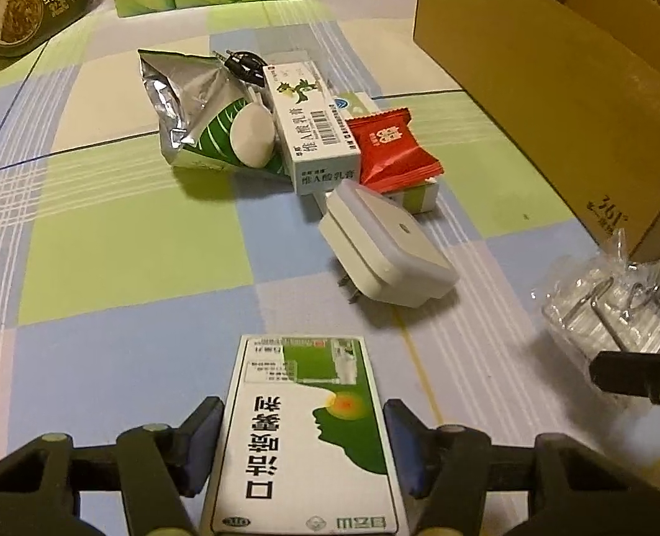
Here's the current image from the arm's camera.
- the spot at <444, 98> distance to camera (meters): 0.399
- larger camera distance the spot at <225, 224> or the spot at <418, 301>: spot at <225, 224>
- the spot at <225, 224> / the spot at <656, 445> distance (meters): 0.297
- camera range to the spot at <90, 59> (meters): 0.440
